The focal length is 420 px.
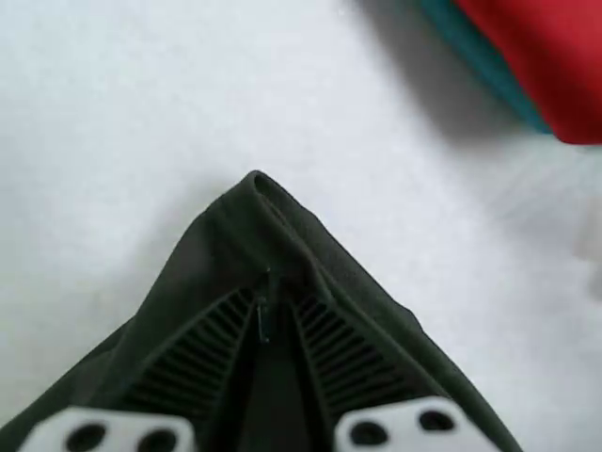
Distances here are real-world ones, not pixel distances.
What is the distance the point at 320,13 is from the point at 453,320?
11.8 centimetres

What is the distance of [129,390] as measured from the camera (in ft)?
0.277

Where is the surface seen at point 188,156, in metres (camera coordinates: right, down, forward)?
(-0.040, -0.024, 0.150)

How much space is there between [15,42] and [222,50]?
7.3 centimetres

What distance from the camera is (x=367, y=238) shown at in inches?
5.97

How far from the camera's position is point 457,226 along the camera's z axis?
152 mm

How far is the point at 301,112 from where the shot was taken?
0.492 feet

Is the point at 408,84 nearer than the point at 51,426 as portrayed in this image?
No

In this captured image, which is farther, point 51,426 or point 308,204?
point 308,204

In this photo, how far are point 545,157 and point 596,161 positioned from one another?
1.9 cm

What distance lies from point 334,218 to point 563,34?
8.4cm

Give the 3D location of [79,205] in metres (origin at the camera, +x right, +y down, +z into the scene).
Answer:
(-0.078, -0.007, 0.151)

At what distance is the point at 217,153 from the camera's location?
150 mm

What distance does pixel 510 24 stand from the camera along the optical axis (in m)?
0.114

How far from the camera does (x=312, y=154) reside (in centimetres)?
15.1

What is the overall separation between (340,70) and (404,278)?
0.077 m

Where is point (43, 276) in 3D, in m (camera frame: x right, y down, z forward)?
(-0.091, 0.018, 0.152)

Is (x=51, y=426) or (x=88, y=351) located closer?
(x=51, y=426)

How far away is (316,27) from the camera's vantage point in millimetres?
149

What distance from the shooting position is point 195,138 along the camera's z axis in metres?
0.150

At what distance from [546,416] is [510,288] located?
4.9cm
